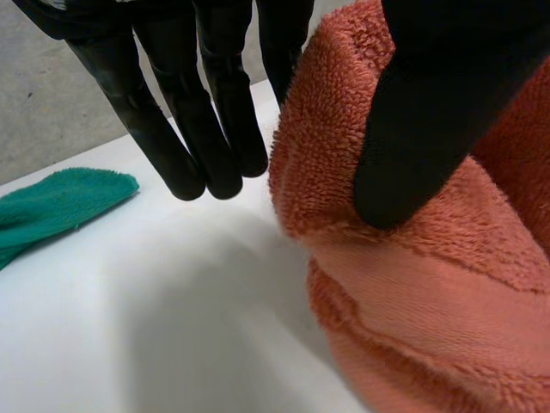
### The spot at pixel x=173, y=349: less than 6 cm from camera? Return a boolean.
false

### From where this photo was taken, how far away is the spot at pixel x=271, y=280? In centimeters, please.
17.4 cm or so.

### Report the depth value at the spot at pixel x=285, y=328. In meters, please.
I'd estimate 0.148 m.

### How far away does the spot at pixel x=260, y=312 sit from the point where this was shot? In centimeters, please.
Approximately 15.8 cm.

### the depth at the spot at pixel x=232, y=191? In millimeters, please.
The camera is 135 mm from the spot at pixel x=232, y=191.

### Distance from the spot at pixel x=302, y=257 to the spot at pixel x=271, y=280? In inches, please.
Close to 0.9 in.

